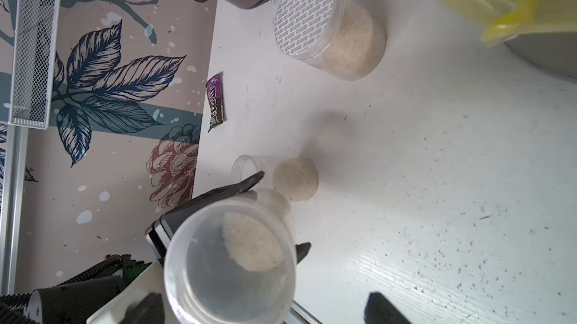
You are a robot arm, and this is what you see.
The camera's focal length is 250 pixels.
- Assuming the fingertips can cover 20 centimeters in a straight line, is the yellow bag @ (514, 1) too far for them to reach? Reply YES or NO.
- NO
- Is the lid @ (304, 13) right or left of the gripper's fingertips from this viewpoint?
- Right
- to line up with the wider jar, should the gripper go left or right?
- Right
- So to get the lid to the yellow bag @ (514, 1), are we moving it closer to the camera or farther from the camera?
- Closer
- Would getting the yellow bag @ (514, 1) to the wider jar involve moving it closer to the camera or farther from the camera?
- Farther
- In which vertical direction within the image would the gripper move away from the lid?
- Down
